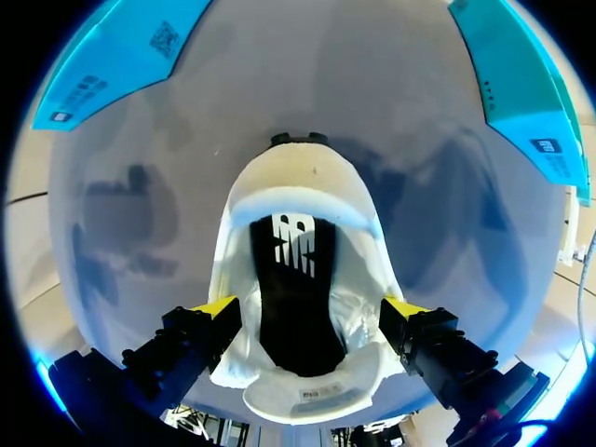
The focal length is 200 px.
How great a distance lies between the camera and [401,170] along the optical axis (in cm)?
16.9

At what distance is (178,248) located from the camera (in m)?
0.174

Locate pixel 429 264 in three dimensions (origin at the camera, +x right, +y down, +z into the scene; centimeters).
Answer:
(13.5, 4.1, 19.2)

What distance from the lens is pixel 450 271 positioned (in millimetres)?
196

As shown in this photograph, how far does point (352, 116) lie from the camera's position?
0.156 metres

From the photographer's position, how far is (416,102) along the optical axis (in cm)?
15.4

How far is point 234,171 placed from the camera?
162 mm

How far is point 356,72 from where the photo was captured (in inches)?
5.73

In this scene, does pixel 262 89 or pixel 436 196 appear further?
pixel 436 196

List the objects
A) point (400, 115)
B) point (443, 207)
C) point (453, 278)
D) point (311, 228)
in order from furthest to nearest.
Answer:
point (453, 278) > point (443, 207) > point (400, 115) > point (311, 228)

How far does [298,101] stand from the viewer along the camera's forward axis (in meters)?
0.151

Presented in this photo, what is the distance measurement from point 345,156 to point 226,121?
0.379 ft

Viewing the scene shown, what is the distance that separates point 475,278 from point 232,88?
382mm

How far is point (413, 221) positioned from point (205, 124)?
0.750 feet

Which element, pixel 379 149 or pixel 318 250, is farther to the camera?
pixel 379 149

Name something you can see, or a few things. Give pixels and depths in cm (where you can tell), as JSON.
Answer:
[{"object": "white tongue", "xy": [308, 395]}, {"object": "shoe", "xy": [299, 196]}, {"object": "black insole", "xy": [291, 297], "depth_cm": 14.1}]

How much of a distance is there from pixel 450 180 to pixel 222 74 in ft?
0.879

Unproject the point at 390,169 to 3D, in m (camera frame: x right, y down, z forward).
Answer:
(0.075, -0.056, 0.168)
